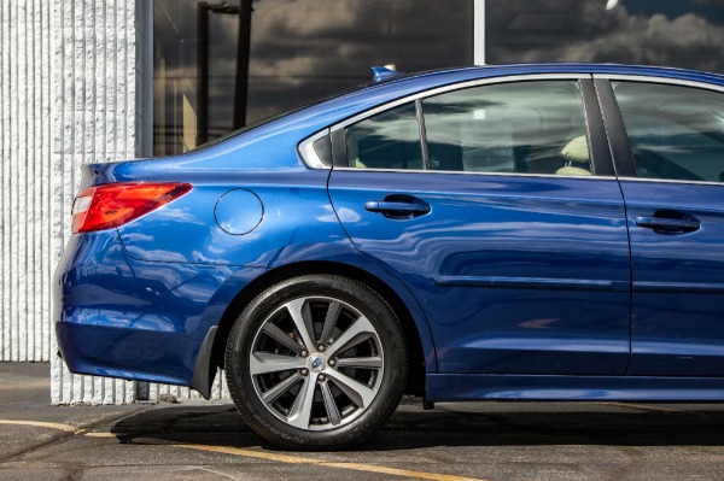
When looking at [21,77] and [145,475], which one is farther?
[21,77]

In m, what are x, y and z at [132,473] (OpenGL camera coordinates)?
(-0.85, -0.86, -7.41)

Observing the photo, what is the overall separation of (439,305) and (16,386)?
16.3 ft

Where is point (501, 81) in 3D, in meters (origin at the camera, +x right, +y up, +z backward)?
(0.58, 0.66, -8.35)

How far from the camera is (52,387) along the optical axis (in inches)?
427

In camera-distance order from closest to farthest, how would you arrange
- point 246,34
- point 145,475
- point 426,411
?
point 145,475
point 426,411
point 246,34

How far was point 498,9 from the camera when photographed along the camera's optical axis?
12.5m

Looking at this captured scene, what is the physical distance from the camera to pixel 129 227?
7986 millimetres

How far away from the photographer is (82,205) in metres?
8.19

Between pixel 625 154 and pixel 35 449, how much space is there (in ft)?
9.01

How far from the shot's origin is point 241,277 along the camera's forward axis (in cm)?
787

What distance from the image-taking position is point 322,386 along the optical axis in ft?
26.1

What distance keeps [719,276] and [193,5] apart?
16.7 feet

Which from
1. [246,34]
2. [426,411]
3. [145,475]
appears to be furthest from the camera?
[246,34]

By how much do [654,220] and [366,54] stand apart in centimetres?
457

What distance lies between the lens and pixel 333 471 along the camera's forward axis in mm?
7412

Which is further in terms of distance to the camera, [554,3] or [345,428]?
[554,3]

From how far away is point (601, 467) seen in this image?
762 centimetres

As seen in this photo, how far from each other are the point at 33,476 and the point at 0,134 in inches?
286

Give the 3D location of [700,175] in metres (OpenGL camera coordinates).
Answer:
(1.40, 0.27, -8.29)

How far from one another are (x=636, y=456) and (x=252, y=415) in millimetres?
1541

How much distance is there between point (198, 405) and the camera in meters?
10.8

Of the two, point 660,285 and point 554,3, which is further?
point 554,3
